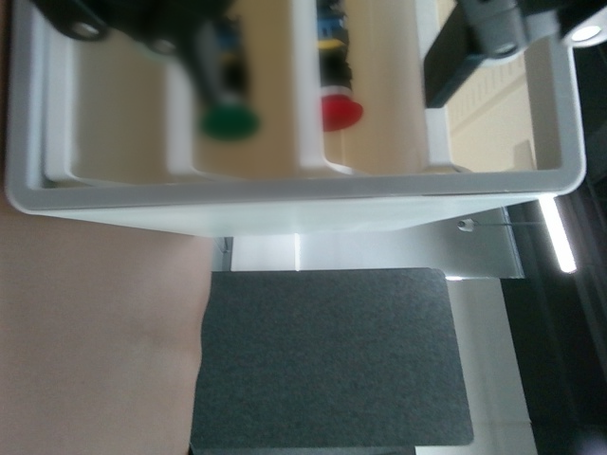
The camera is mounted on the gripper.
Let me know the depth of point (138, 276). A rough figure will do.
It's about 34 cm away.
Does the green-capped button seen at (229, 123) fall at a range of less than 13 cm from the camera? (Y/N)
N
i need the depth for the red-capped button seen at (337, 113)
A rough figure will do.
It's about 23 cm away.
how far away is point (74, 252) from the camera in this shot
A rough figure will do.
Roughly 25 cm from the viewpoint.
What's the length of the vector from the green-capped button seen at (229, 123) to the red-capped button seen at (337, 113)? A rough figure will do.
That's roughly 7 cm.
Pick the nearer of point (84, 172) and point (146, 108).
It looks like point (84, 172) is nearer.
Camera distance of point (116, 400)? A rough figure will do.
It's roughly 30 cm from the lens.
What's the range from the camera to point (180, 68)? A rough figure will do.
19 cm, roughly.
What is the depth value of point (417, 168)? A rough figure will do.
It's 20 cm away.
